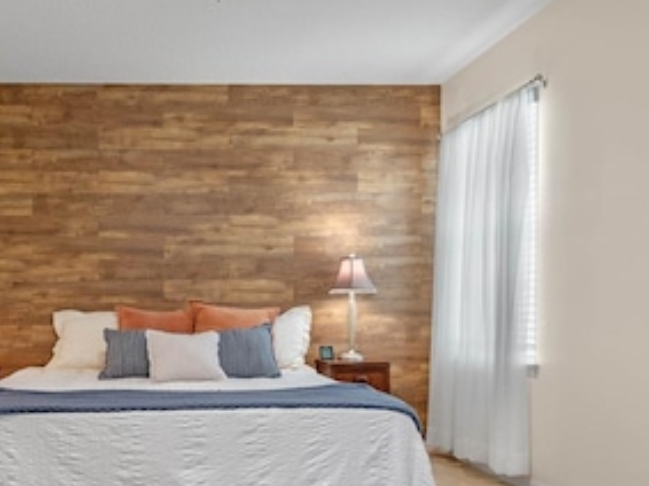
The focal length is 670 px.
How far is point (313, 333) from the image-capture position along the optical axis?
483 centimetres

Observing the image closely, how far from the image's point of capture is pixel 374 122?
16.7 ft

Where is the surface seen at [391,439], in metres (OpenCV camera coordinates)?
(0.25, 0.79, 2.73)

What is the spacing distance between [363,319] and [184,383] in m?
1.98

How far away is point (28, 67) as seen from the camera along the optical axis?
13.7 feet

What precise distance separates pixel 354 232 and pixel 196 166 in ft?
4.00

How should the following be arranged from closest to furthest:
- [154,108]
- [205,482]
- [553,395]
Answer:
[205,482] → [553,395] → [154,108]

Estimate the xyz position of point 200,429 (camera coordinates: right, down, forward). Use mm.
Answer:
(-482, 733, 2531)

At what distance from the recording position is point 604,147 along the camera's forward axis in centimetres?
358

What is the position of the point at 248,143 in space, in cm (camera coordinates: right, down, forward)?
(-56, -69, 483)

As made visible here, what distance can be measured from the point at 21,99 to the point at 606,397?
12.9 feet

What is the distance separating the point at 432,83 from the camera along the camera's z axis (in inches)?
205

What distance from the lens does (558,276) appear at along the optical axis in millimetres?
3826

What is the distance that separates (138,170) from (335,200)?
1.41m

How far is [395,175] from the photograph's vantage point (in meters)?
5.10

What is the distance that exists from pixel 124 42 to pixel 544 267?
8.72ft

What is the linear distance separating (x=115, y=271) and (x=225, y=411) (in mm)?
2233

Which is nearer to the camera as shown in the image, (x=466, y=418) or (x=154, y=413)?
(x=154, y=413)

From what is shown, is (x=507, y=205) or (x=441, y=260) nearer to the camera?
(x=507, y=205)

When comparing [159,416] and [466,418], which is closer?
[159,416]

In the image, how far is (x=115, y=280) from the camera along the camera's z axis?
4495mm

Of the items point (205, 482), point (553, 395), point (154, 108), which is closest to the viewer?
point (205, 482)

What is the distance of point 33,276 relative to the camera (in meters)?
4.34
